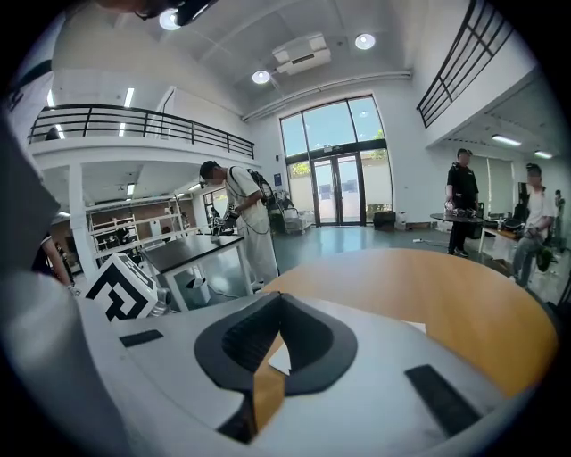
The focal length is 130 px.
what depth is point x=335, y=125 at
~350.5 centimetres.

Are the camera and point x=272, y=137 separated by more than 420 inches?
No.

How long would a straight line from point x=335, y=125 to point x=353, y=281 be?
~482.1 centimetres.

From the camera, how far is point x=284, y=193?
~433.8 centimetres.

